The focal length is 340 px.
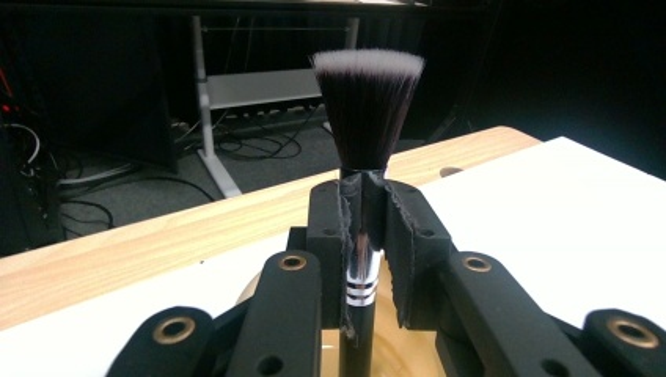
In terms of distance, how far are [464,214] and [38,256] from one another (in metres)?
0.416

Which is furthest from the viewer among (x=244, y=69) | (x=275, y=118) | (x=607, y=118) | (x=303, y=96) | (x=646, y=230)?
(x=275, y=118)

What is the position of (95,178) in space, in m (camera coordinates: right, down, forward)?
(-1.054, -0.047, 1.497)

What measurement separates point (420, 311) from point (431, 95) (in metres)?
1.659

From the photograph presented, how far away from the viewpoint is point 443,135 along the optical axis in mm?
1686

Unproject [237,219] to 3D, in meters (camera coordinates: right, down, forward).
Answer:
(-0.102, 0.032, 0.365)

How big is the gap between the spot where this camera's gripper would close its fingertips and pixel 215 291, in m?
0.198

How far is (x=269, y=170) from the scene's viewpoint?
168.9 cm

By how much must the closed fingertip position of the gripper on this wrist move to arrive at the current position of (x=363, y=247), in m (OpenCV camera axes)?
(-0.001, 0.009, -0.016)

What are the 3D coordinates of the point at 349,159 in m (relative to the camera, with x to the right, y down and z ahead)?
(0.004, -0.008, 0.091)

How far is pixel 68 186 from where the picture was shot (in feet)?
4.777

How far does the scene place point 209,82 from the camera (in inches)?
65.84

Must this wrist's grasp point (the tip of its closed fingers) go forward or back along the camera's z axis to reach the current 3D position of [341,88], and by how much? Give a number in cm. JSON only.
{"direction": "back", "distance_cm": 3.0}

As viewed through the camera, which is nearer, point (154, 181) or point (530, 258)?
point (530, 258)

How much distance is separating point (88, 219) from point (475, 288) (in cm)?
159.9

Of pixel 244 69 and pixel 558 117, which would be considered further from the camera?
pixel 244 69

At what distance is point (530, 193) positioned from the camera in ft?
1.399

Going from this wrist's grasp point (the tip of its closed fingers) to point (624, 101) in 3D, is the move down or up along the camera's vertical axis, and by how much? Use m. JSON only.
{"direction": "up", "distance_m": 0.271}

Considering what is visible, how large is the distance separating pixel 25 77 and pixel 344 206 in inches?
66.54

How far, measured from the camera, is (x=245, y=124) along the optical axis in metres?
2.056

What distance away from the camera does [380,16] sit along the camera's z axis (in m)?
1.174

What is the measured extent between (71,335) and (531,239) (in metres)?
0.408

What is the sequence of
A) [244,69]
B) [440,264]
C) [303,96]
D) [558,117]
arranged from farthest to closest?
[303,96]
[244,69]
[558,117]
[440,264]

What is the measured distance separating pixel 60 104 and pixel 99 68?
274 millimetres

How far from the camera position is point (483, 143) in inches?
22.72

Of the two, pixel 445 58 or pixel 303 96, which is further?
pixel 303 96

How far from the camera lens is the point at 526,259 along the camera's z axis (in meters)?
0.331
